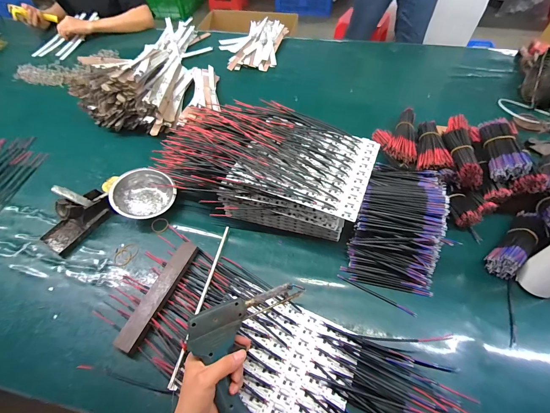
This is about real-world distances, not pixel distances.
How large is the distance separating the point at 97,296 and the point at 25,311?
0.114 meters

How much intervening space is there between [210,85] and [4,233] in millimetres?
609

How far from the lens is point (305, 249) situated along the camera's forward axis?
54.0cm

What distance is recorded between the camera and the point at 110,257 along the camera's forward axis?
20.76 inches

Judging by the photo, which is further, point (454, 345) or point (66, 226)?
point (66, 226)

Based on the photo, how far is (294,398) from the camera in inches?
15.54

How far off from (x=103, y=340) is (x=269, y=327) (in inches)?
10.61

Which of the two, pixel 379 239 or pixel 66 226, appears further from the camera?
pixel 66 226

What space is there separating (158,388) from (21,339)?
25.2 centimetres

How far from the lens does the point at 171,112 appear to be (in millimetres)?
733

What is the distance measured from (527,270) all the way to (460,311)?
136 millimetres

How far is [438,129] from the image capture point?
0.677 meters

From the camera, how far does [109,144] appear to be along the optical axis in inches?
27.83

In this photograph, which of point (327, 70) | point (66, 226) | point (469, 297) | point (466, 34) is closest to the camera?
point (469, 297)

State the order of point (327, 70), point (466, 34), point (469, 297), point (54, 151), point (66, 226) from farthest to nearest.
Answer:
1. point (466, 34)
2. point (327, 70)
3. point (54, 151)
4. point (66, 226)
5. point (469, 297)

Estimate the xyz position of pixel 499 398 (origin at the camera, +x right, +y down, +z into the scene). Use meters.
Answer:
(0.322, 0.276, 0.389)

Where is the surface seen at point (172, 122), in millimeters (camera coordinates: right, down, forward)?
(-277, -226, 731)

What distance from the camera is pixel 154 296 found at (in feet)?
1.533

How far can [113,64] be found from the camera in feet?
2.191

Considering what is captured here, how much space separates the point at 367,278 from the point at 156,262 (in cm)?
39.7

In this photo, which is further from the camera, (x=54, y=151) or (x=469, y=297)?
(x=54, y=151)

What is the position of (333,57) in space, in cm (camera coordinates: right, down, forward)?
(21.0, -53.5, 97.6)

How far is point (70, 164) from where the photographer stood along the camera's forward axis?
67.2 centimetres
